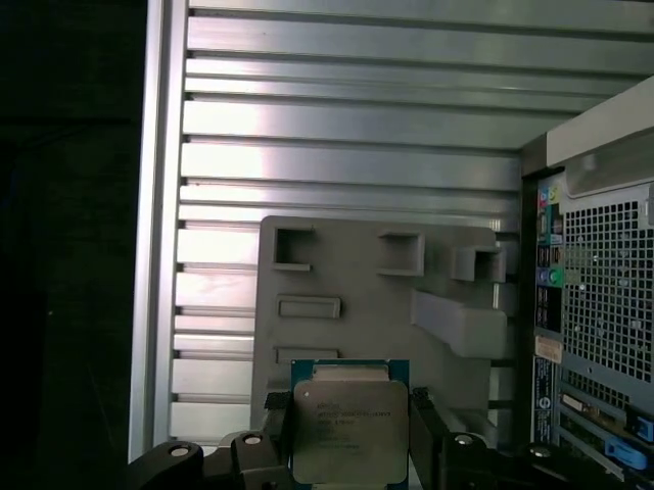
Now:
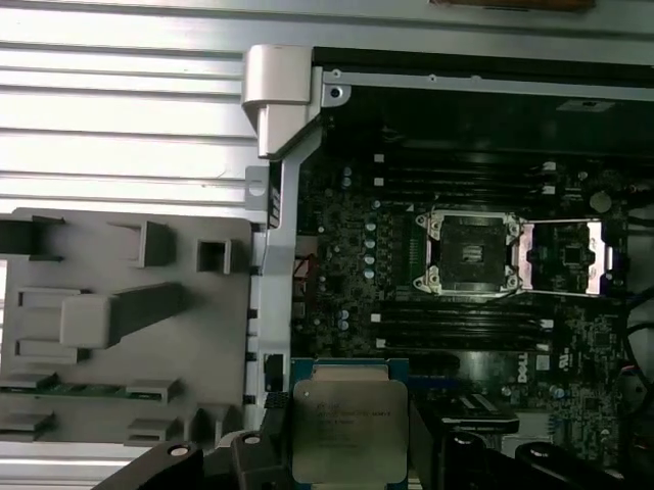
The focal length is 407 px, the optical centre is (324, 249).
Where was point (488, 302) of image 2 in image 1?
out of view
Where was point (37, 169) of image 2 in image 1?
[282, 178]
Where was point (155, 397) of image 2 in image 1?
hidden
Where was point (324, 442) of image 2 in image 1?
moved
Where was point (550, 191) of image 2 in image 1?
out of view
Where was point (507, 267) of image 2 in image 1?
out of view
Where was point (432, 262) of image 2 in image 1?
out of view
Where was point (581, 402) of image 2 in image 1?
out of view
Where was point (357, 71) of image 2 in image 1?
out of view
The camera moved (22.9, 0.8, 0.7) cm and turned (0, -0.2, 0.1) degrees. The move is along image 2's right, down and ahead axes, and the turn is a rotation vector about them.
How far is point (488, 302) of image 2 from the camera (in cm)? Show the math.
Same point in image 1: out of view, so can't triangulate
Estimated depth ≈ 35.7 cm
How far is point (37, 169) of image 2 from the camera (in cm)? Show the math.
Same point in image 1: (282, 178)
Lens distortion: small
With the camera's turn undone = (282, 178) rotated by (0, 0.2, -0.1) degrees = (283, 178)
Parallax in x = 283 - 37 = 246 px
Pixels from centre = 283 - 324 = -41 px
Depth = (focal length · move right - pixels from centre · move ahead) / parallax = (407 · 22.9 - (-41) · 0.7) / 246 = (9320.3 - (-28.7)) / 246 = 9349 / 246 = 38.0 cm
